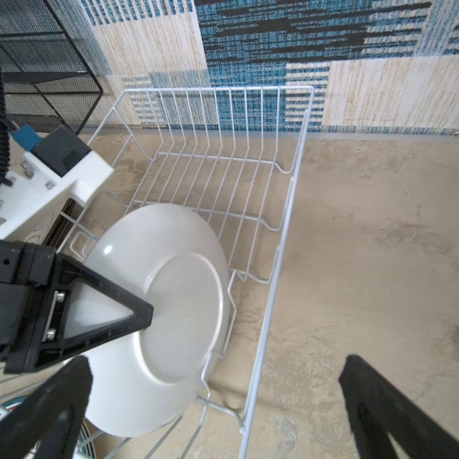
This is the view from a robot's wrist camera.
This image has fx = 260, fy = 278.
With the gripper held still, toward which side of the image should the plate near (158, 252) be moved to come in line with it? right
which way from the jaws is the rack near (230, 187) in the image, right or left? right
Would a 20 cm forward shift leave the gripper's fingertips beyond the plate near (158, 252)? yep
